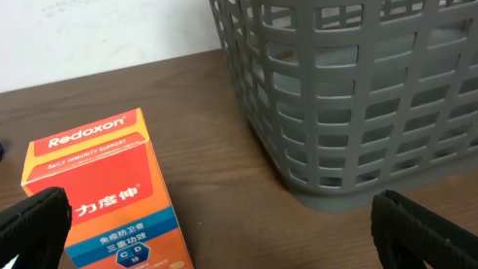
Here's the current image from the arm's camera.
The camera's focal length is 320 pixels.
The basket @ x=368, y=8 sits 6.2 inches from the camera.
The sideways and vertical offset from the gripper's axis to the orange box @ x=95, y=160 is 2.6 inches to the left and 1.3 inches down.
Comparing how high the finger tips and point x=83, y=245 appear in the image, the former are higher.
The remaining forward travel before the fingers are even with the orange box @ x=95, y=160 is 2.5 inches.
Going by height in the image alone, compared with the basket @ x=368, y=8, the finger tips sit lower.
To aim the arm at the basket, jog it 3.0 inches to the right and 1.6 inches up.
